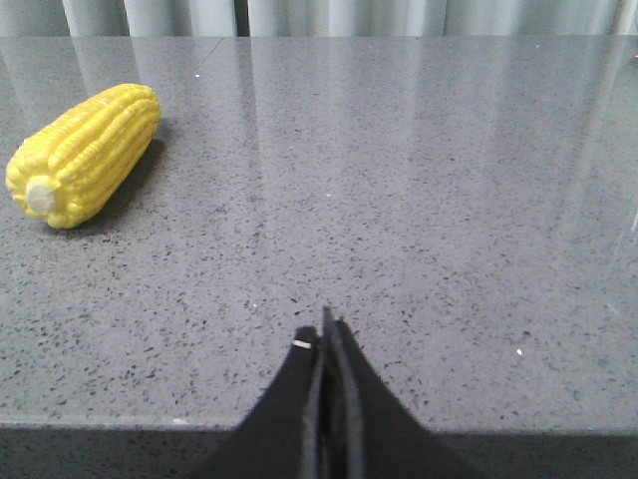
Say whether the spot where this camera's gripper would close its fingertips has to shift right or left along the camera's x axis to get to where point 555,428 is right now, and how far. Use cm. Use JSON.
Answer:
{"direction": "right", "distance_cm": 7.9}

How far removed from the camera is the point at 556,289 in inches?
9.05

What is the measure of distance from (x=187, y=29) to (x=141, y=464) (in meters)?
0.690

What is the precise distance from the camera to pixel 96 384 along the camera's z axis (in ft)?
0.607

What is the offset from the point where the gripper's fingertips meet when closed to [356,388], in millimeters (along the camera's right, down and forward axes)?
(4, -5, -33)

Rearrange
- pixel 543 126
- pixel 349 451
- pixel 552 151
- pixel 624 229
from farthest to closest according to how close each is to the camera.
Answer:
1. pixel 543 126
2. pixel 552 151
3. pixel 624 229
4. pixel 349 451

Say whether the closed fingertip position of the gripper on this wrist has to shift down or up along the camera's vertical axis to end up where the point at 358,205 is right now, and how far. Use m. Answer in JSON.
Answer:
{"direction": "up", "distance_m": 0.046}

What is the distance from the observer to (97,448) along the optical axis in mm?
175

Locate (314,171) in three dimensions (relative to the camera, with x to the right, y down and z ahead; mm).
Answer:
(-1, -39, 336)

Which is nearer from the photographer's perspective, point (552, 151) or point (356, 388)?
point (356, 388)

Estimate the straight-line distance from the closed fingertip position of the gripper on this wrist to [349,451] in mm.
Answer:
50

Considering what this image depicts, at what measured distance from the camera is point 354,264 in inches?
9.70

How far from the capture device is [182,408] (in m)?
0.176

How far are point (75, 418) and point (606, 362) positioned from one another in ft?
0.652

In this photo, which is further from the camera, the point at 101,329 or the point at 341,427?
the point at 101,329

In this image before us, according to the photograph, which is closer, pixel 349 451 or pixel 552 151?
pixel 349 451

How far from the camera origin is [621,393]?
18.0 cm

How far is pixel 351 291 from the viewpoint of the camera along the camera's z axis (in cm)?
22.9

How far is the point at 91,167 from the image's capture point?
0.854ft

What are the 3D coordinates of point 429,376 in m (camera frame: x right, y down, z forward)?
(0.043, 0.056, 0.187)

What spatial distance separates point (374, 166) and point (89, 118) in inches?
7.19

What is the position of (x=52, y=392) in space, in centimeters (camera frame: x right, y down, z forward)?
(-9.7, 6.0, 18.2)

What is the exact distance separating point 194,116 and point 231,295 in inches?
9.79

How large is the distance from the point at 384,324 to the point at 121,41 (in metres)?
0.629

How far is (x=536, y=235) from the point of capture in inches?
10.55

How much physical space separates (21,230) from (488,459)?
26.0 centimetres

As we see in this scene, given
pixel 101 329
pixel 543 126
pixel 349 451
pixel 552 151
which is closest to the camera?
pixel 349 451
